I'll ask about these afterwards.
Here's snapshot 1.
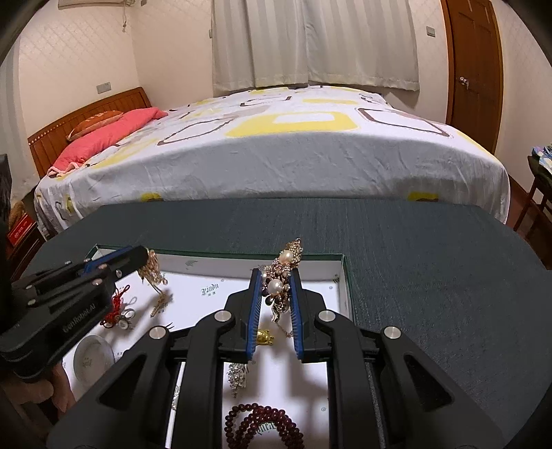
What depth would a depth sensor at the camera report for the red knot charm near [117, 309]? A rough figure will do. 172 millimetres
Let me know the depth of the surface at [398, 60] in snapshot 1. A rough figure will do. 1057 millimetres
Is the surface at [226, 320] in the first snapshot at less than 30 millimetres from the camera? no
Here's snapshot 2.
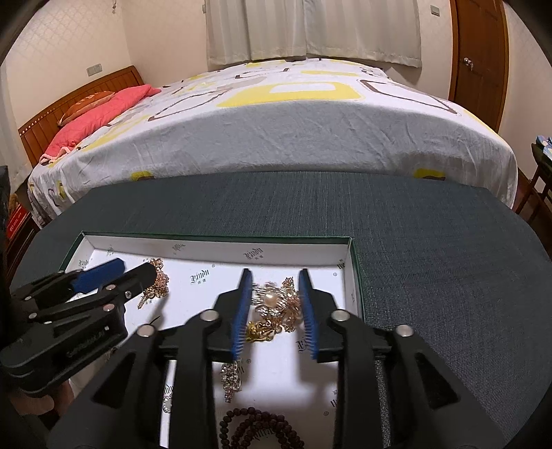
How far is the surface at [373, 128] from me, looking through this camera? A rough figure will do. 273 millimetres
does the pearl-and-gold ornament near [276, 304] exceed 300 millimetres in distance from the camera no
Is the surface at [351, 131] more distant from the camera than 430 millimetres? no
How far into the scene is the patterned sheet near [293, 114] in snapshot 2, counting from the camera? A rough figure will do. 291 millimetres
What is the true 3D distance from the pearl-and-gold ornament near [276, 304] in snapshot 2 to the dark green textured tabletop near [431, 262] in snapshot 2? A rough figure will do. 157 millimetres
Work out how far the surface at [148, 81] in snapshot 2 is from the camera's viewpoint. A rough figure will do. 1463 millimetres
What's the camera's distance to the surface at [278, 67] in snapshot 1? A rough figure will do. 1300 millimetres
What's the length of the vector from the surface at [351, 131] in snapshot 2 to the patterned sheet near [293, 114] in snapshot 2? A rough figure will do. 92 millimetres
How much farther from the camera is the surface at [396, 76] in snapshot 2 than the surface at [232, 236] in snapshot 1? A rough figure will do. 873 millimetres
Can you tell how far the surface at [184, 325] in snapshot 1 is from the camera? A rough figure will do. 169 millimetres
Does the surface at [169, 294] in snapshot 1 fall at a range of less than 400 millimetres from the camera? yes
